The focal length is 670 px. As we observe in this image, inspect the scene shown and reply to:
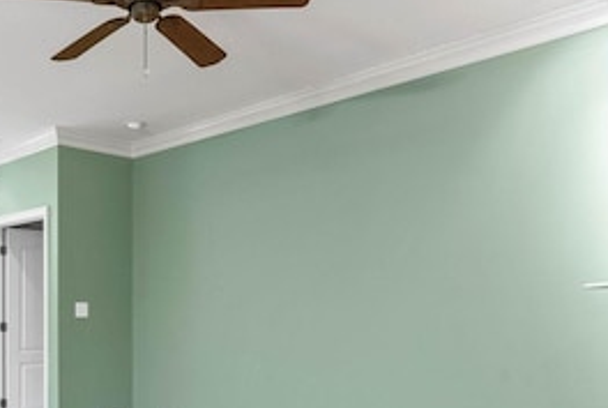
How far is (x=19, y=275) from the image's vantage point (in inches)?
238

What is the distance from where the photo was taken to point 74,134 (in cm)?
553

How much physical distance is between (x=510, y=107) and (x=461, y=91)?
300 millimetres

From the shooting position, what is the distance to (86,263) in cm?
551

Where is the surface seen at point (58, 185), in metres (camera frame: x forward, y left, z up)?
(5.40, 2.03, 0.18)

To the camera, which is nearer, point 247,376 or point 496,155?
point 496,155

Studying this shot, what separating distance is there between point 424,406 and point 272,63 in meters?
2.25

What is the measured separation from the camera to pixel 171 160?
227 inches

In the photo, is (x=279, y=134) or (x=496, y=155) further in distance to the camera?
(x=279, y=134)

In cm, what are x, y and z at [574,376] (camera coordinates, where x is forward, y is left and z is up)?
(373, -131, -89)

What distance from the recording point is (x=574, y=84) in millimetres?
3962

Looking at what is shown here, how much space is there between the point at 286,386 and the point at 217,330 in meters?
0.77

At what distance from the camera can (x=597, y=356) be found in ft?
12.1

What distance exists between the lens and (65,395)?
516cm

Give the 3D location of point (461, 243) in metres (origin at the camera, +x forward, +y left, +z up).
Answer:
(4.18, -0.85, -0.25)

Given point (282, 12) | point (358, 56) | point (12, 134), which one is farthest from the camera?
point (12, 134)

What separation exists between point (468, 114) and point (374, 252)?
3.09 feet

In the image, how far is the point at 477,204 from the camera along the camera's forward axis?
4158mm

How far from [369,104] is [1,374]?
3970 millimetres

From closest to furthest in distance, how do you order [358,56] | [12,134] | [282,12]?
[282,12] → [358,56] → [12,134]

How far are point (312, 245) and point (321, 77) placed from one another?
1.09 metres

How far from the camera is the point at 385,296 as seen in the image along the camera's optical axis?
14.4ft
